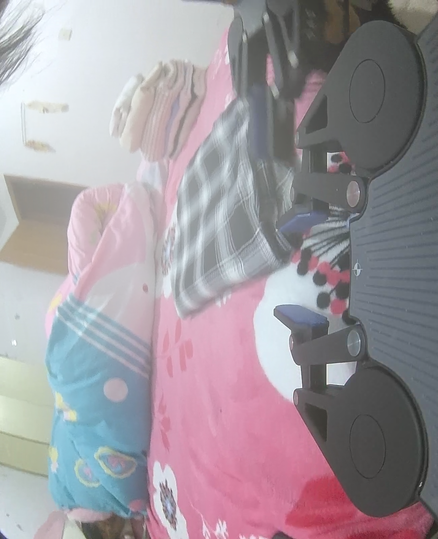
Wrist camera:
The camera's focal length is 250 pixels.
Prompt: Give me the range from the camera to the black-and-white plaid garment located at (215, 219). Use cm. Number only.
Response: 25.5

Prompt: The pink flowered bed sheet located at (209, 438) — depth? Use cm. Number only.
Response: 24.0

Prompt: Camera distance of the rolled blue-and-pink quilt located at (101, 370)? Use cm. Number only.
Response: 49.8

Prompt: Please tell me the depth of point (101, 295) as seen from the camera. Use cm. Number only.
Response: 55.5

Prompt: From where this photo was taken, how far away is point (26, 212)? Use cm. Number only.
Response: 232.3

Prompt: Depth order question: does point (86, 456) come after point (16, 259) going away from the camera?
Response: No.

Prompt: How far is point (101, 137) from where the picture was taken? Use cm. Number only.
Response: 161.7

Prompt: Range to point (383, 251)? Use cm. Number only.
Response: 5.0

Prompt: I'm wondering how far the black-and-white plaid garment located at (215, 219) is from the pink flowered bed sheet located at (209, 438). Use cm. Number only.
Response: 24.4

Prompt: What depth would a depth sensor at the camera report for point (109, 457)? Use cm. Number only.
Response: 47.6

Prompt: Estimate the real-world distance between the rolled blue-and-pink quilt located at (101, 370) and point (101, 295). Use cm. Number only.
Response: 17.9

